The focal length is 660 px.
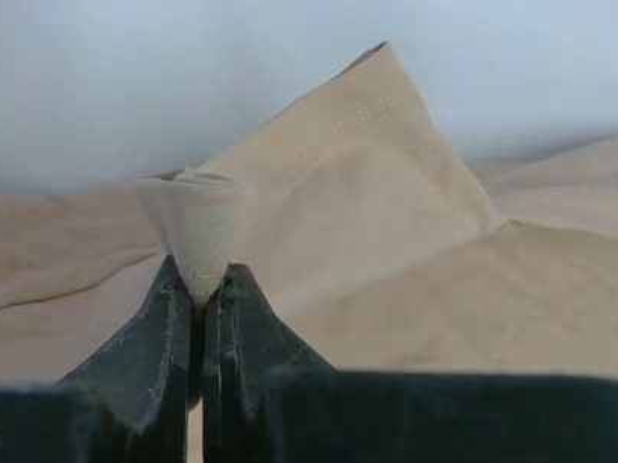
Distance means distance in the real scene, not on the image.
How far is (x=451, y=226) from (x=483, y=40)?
206 millimetres

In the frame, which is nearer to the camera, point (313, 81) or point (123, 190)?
point (123, 190)

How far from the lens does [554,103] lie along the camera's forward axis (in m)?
0.406

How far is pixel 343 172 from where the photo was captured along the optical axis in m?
0.205

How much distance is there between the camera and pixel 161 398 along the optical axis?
0.241 ft

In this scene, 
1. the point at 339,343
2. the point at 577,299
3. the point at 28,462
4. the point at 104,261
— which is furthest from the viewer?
the point at 577,299

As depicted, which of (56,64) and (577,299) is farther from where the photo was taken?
(577,299)

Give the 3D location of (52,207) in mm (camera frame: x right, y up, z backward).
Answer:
(-131, 12, -320)

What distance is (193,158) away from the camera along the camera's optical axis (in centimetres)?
34.2

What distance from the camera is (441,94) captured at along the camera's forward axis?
0.385 meters

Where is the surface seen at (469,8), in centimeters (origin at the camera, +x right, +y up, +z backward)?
(9.3, 13.2, -39.4)

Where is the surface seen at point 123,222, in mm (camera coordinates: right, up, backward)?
(-96, 5, -329)

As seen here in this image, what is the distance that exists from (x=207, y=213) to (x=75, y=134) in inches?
8.87

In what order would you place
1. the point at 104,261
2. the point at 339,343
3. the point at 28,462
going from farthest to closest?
the point at 339,343
the point at 104,261
the point at 28,462

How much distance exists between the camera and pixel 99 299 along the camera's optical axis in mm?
317

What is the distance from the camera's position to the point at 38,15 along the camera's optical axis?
1.059ft

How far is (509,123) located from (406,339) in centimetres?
14.0

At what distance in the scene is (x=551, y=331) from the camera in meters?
0.396

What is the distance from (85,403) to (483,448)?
0.065ft

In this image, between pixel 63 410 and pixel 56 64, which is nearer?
pixel 63 410

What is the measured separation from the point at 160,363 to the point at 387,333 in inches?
11.41

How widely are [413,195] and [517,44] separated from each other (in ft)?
0.744

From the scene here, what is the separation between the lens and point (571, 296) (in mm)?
401
